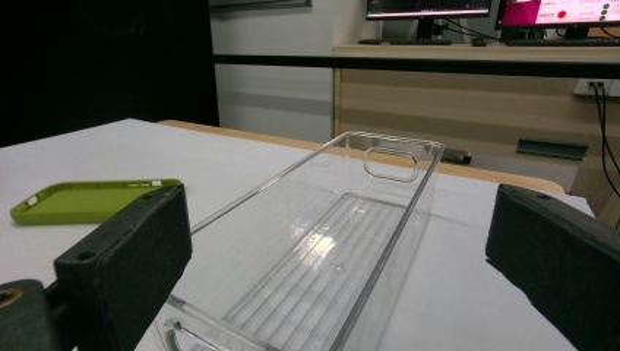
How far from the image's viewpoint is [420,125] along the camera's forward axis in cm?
143.0

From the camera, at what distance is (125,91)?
1.41m

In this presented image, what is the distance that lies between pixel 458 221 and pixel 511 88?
3.806 feet

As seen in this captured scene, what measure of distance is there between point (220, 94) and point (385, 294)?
1897 mm

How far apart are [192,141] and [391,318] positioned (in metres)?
0.46

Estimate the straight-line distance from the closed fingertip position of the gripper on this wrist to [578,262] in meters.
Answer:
0.07

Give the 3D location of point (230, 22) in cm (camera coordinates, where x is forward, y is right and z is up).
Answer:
(161.8, -40.3, 78.0)

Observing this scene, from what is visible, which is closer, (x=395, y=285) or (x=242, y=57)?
(x=395, y=285)

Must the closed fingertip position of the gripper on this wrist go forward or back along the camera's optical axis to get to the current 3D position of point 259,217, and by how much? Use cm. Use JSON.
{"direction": "forward", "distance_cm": 10.6}

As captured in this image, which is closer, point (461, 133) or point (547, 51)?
point (547, 51)

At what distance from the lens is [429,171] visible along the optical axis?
0.23 m

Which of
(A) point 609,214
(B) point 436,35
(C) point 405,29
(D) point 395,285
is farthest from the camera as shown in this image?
(C) point 405,29

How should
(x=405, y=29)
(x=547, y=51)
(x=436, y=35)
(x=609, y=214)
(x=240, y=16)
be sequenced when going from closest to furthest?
(x=547, y=51), (x=609, y=214), (x=240, y=16), (x=436, y=35), (x=405, y=29)

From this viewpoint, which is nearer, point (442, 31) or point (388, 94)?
point (388, 94)

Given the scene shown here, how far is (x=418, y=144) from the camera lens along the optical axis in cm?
29.5

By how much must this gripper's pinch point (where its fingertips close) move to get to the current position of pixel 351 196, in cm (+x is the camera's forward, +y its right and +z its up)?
(23.9, 3.8, -1.7)

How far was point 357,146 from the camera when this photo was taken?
33.0cm

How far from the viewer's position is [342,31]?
151.2 cm

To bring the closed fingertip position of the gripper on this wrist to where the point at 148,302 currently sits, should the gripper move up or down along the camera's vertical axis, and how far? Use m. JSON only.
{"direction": "down", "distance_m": 0.023}

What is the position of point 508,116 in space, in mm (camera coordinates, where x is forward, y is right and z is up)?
(1247, 787, 232)

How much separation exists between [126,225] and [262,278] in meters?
0.18

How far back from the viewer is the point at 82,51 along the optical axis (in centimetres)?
124.5

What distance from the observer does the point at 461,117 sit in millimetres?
1334

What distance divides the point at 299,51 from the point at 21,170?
1.27 meters

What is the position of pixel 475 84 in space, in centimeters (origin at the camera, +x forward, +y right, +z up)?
(125.9, 66.5, 36.3)

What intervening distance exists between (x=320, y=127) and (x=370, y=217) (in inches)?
53.72

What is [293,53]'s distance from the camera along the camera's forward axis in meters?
1.53
